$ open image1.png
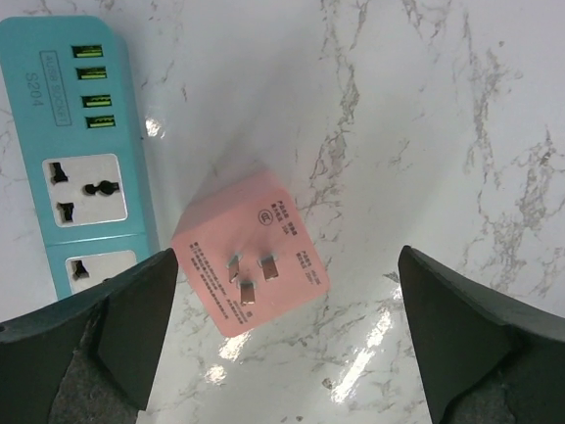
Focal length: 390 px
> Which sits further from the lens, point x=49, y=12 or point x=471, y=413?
point x=49, y=12
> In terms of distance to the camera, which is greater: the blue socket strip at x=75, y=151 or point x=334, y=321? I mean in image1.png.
point x=334, y=321
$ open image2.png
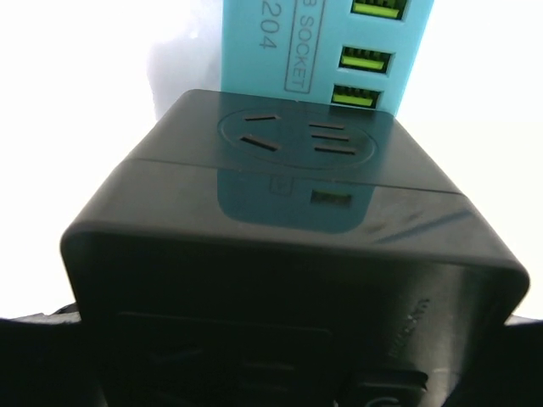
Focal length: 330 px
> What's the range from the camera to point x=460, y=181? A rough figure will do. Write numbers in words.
fifteen centimetres
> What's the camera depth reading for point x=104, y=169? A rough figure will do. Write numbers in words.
thirteen centimetres
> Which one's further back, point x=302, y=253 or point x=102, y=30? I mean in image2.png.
point x=102, y=30
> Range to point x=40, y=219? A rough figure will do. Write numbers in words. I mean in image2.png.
fourteen centimetres
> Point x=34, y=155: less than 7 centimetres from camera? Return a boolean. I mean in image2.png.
false
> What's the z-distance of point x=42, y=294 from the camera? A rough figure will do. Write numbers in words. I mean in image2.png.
sixteen centimetres
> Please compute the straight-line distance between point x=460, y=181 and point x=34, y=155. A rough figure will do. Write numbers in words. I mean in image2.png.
eighteen centimetres
